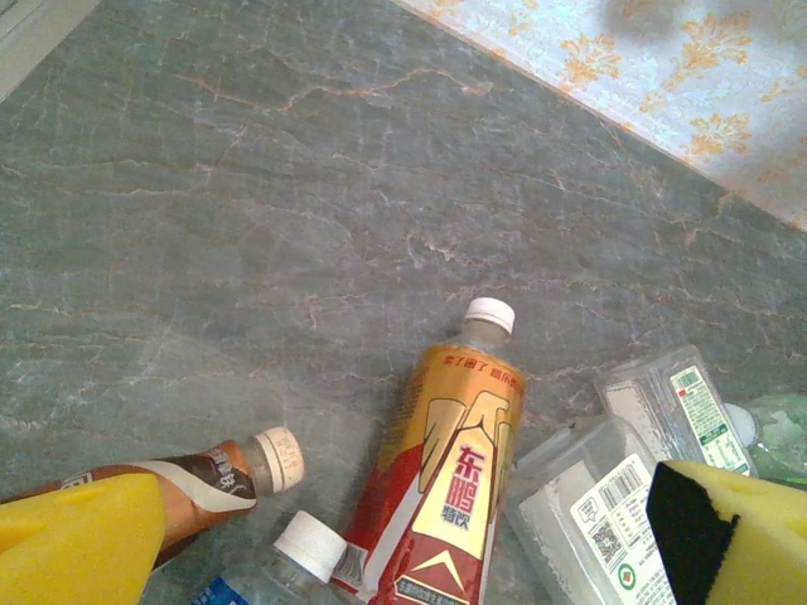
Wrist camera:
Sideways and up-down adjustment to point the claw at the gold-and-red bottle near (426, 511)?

1.1 cm to the right; 11.5 cm down

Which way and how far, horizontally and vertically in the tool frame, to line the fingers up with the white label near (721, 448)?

19.7 cm to the right; 14.1 cm down

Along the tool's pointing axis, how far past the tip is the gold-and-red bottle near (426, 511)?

9.6 cm

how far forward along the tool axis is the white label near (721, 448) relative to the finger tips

16.8 cm

